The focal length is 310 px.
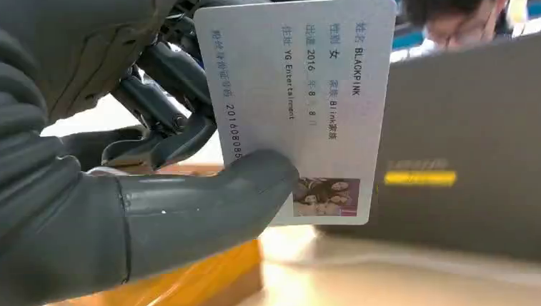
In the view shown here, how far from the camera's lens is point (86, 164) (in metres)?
0.828

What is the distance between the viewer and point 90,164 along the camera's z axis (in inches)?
32.78

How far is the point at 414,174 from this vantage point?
0.351 metres

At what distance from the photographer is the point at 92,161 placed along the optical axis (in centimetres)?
83.5

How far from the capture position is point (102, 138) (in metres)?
0.858
